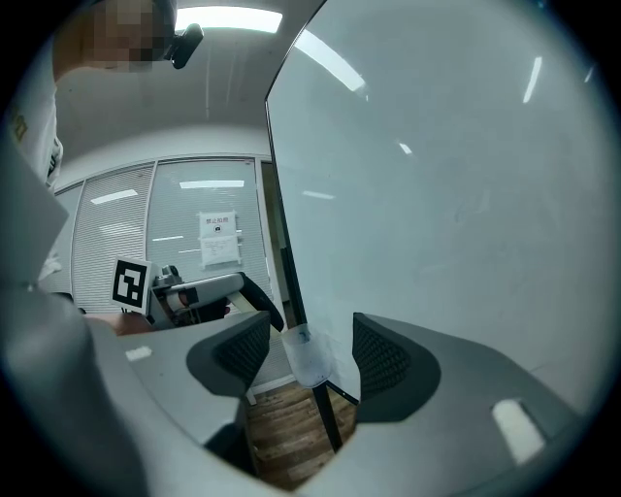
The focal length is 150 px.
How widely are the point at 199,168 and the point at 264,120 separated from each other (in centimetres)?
116.2

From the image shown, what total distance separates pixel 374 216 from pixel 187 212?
1510mm

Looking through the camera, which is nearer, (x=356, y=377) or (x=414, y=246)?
(x=414, y=246)

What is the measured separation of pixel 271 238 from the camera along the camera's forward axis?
4.559ft

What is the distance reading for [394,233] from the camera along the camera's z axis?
0.13m

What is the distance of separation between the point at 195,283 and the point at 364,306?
213 mm

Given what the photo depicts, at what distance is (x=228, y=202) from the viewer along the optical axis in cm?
125.3

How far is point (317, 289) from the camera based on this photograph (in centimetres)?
25.0

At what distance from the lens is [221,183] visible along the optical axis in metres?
1.25

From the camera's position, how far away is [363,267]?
167 mm

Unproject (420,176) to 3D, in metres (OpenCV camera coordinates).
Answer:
(0.093, -0.060, 0.102)

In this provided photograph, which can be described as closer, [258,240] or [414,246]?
[414,246]

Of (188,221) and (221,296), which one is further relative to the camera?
(188,221)

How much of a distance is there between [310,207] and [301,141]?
13.3cm

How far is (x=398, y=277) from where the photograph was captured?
13.1cm

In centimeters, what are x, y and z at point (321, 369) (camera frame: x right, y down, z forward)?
(1.8, 21.2, 20.8)

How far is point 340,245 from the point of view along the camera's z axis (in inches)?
7.69

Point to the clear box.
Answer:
(310, 368)
